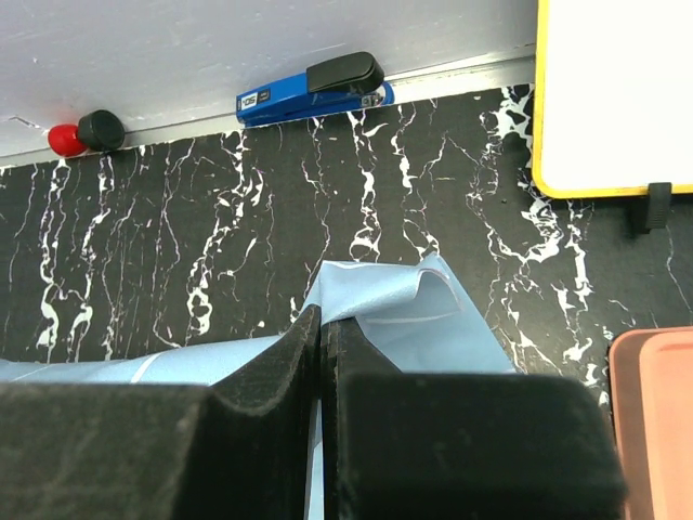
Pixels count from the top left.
### How far do you reckon point (273, 388) is from point (547, 83)?
1. 1.768 metres
2. 0.532 metres
3. 0.292 metres
4. 0.970 metres
3.

### Give the depth of point (112, 423) relative to the camera.
1. 0.068 metres
2. 0.031 metres
2.

### Using depth, how far is point (112, 423) from point (612, 18)?
1. 0.723 metres
2. 0.336 metres
2.

### please estimate depth for point (547, 83)
1. 0.169 metres
2. 0.283 metres
2.

